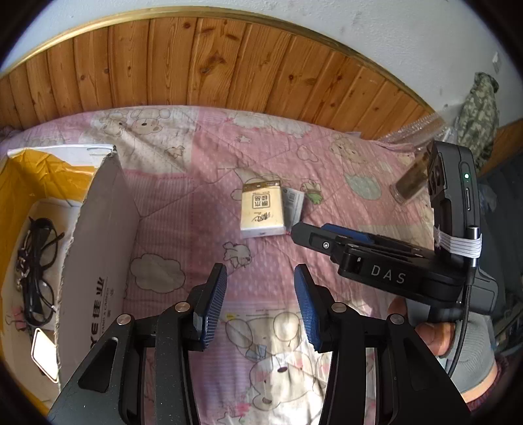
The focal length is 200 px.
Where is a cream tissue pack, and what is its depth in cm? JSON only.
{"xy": [261, 212], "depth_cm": 24.5}
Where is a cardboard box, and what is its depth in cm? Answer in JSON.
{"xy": [95, 262], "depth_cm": 11.3}
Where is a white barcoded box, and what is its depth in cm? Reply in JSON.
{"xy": [293, 208], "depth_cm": 28.0}
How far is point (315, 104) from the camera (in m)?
0.424
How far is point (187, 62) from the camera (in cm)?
28.9
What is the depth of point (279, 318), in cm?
21.4
